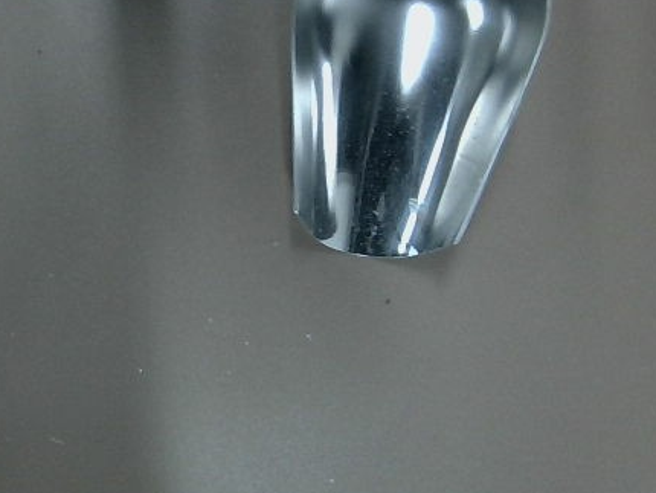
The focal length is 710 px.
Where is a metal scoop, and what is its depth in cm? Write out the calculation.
Position in the image: (420, 14)
Opposite edges: (293, 62), (534, 62)
Size in pixels = 534 - 293 = 241 px
True size ≈ 9.4 cm
Distance = focal length * true size / size in pixels = 710 * 9.4 / 241 = 27.7 cm
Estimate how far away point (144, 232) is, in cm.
30.8
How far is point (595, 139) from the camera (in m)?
0.311
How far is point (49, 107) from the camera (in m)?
0.307
